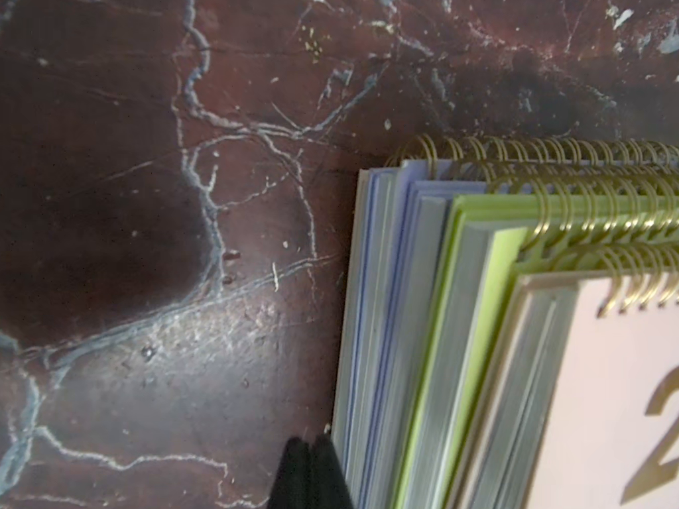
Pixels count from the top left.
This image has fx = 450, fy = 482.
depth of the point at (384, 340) Close to 129 millimeters.
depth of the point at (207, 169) Close to 120 millimeters.
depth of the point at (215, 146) Close to 119 millimeters.
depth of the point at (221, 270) Close to 131 millimeters.
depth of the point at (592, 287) Close to 94 millimeters.
